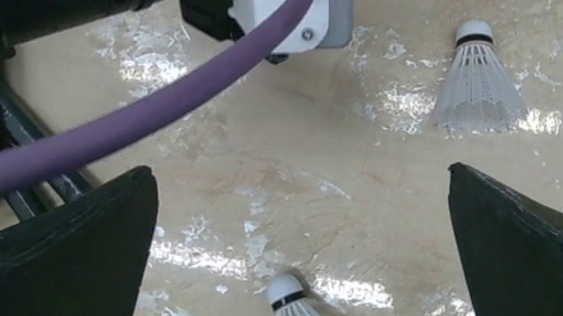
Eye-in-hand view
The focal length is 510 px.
<question>Would panning the wrist camera slightly right bring the white shuttlecock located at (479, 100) nearer the image centre?</question>
<answer>Yes.</answer>
<question>Were the photo reflected across its vertical midline, where would the white shuttlecock end up, right or left?</question>
<answer>Left.</answer>
